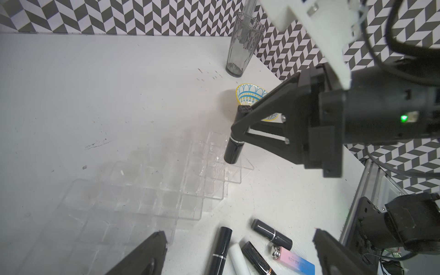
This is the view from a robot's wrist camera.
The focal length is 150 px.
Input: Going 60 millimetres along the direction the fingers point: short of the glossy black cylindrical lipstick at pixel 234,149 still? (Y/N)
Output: Y
